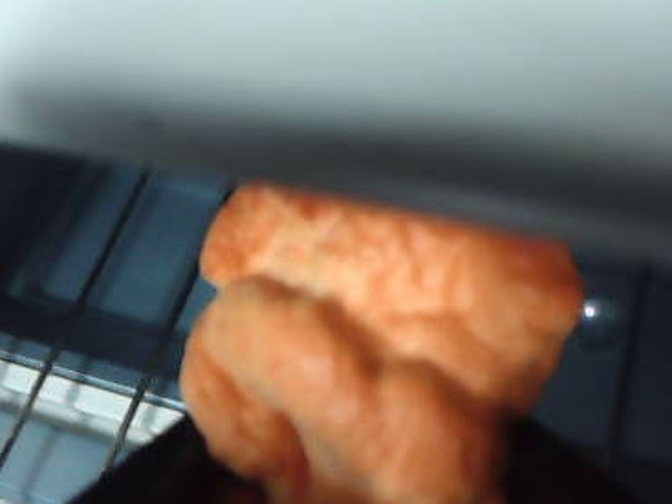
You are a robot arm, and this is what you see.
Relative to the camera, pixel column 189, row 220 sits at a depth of 261mm.
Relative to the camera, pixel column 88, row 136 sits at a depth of 86mm.
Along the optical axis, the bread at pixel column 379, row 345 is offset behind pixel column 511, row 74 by 34mm.
